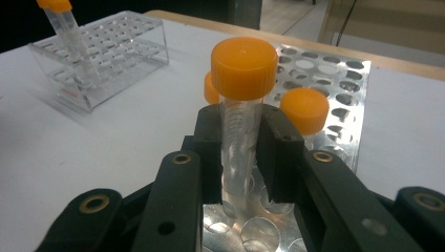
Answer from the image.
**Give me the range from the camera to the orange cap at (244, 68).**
0.062m

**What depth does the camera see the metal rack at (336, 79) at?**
0.217m

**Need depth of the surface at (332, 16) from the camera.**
1.376m

